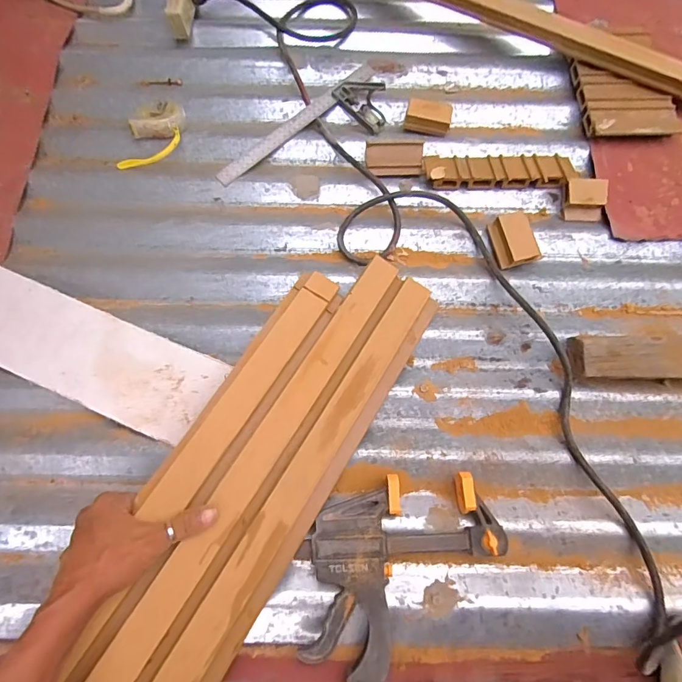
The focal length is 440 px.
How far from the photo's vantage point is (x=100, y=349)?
54.3 centimetres

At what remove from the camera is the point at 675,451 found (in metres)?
0.519

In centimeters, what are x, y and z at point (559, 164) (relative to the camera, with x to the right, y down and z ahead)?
(31.9, -25.8, 63.9)

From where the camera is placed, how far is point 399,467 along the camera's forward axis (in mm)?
511

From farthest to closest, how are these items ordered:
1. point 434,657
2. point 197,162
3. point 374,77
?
point 374,77, point 197,162, point 434,657

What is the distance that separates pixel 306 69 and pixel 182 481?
64.0 centimetres

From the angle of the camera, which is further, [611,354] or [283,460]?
[611,354]

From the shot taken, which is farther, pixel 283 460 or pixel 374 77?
pixel 374 77

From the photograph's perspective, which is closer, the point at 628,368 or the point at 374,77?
the point at 628,368

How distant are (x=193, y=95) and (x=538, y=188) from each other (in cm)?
54.8

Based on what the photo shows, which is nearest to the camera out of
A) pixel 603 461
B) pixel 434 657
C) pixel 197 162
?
pixel 434 657

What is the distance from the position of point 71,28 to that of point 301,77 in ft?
1.284

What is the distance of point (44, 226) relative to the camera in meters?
0.601

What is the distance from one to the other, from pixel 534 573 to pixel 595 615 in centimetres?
6.9

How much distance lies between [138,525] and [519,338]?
0.479m

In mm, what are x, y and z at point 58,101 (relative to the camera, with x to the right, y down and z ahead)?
(-432, -366, 670)

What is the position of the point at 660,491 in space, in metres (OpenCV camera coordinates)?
(0.370, 0.173, 0.506)

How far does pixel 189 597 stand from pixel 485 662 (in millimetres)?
309

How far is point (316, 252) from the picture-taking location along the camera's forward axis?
0.611 meters

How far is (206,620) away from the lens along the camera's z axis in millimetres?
414

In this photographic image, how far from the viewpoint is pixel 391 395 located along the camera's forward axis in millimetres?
542

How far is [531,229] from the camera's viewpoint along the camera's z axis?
1.972 feet

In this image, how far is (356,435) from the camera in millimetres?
499
